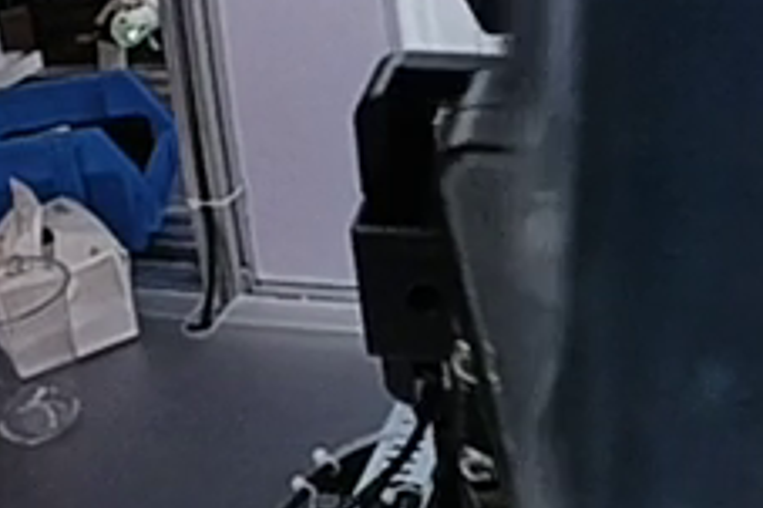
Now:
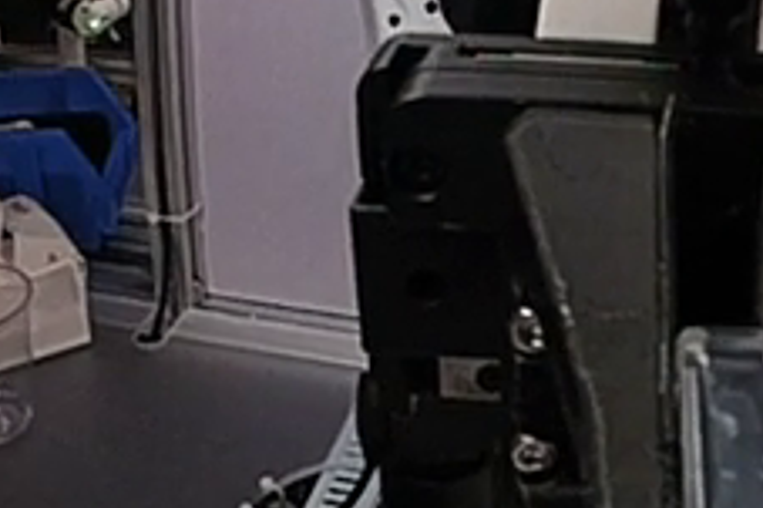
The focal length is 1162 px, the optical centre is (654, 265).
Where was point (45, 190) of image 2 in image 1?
[86, 190]
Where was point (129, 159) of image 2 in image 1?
[172, 158]
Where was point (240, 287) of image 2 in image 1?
[290, 270]
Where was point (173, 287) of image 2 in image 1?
[220, 274]
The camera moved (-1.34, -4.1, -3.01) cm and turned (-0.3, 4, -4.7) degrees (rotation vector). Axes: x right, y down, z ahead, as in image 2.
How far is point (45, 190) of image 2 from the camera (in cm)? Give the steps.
Same point in image 1: (86, 190)
Lens distortion: too large to triangulate
Depth: about 82.3 cm
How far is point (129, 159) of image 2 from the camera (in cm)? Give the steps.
Same point in image 1: (172, 158)
Lens distortion: too large to triangulate
Depth: about 93.8 cm
